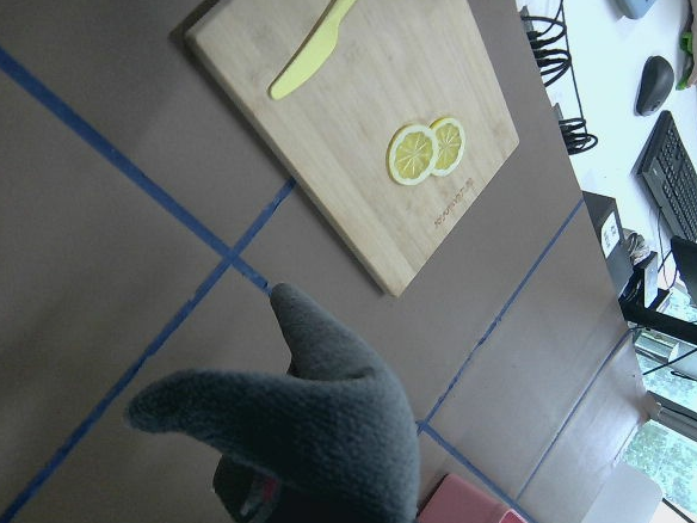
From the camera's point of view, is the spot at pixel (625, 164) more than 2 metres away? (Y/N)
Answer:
N
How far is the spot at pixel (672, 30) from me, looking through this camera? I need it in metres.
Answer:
1.036
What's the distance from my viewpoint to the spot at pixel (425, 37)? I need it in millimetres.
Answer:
493
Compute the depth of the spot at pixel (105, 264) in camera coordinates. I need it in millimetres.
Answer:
391
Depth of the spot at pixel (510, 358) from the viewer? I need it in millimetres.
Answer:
808
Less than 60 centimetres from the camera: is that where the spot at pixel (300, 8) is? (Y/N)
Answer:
Y
